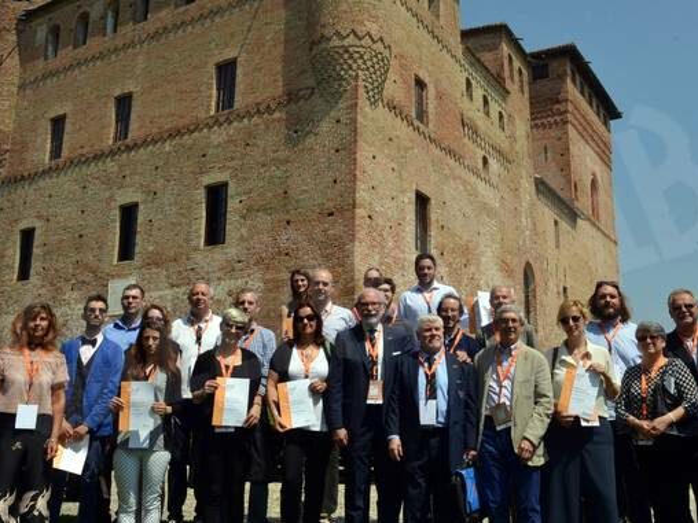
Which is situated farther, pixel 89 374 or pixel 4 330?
pixel 4 330

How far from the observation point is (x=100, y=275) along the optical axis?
17445 mm

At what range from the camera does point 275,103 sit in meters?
15.5

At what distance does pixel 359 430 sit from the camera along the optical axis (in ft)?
18.1

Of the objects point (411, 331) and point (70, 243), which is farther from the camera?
point (70, 243)

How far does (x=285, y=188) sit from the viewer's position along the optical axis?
1488cm

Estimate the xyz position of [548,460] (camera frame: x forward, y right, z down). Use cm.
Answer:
(500, 137, 137)

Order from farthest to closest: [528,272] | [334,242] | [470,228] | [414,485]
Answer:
[528,272] > [470,228] > [334,242] > [414,485]

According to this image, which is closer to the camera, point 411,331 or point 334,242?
point 411,331

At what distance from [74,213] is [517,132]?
40.2ft

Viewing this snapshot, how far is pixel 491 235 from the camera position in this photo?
1880cm

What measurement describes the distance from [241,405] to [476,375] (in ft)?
5.76

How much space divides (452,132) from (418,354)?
12796 mm

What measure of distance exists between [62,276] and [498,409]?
602 inches

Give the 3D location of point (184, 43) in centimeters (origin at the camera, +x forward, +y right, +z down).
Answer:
(1737, -380, -507)

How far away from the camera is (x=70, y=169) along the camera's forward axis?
18.8 meters

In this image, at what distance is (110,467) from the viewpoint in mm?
6090

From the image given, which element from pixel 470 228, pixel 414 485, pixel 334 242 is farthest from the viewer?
pixel 470 228

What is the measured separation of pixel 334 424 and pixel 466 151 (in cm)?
1356

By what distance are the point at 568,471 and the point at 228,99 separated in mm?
13249

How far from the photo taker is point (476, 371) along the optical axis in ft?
17.9

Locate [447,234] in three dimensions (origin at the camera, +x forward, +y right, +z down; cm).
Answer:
(1653, 221, -62)

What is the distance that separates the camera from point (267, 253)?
1478 centimetres
